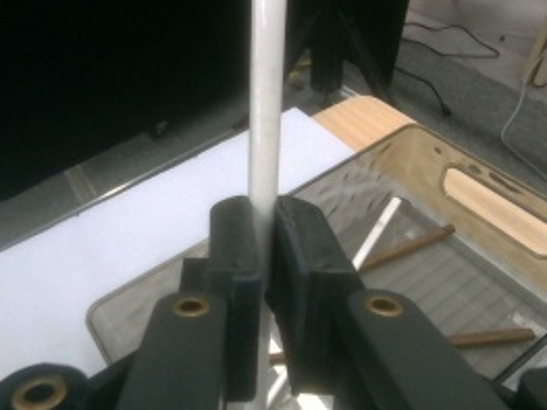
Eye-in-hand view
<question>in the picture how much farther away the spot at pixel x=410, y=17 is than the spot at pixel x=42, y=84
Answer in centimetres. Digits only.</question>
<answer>97</answer>
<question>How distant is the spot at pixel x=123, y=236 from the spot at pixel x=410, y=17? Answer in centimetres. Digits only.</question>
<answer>204</answer>
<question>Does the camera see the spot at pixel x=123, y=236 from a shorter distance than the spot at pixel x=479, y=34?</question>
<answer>yes</answer>
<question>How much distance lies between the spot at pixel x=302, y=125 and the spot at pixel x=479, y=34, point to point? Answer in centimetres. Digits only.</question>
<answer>177</answer>
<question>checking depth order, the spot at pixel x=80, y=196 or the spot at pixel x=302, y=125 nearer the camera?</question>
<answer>spot at pixel x=302, y=125</answer>
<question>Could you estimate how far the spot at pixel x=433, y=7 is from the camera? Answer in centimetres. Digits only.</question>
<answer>212</answer>
